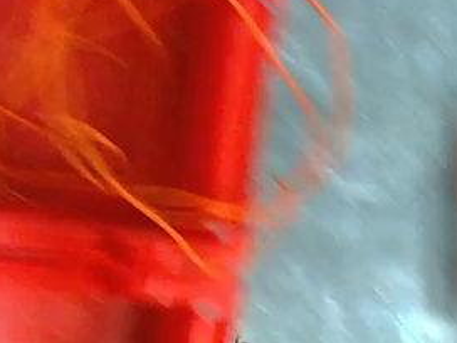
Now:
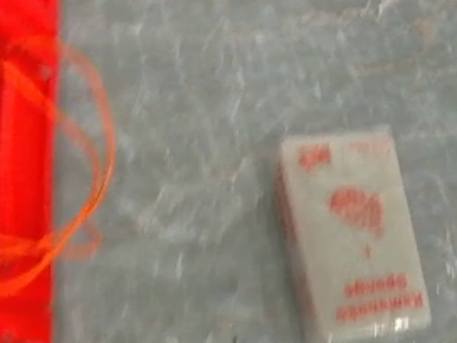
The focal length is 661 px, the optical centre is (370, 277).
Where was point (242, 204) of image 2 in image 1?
[422, 166]
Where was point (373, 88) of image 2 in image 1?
out of view
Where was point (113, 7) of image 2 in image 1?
out of view
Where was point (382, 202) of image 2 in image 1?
out of view
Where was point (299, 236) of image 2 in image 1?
out of view
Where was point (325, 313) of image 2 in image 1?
out of view
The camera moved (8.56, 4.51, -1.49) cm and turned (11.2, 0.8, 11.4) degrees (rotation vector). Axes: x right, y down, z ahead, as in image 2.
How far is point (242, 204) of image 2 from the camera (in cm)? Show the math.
Same point in image 1: (422, 166)
Lens distortion: small
Corrected for the turn = (422, 166) rotated by (-11.2, -0.8, -11.4) degrees = (402, 288)
Parallax in x = 402 - 242 = 160 px
Pixels from centre = 402 - 370 = 32 px
Depth = (focal length * move right - pixels from centre * move ahead) / parallax = (661 * 8.56 - 32 * (-1.49)) / 160 = (5658.16 - (-47.68)) / 160 = 5705.84 / 160 = 35.7 cm
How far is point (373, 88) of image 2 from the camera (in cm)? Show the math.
Same point in image 1: out of view, so can't triangulate
Depth: about 41.0 cm
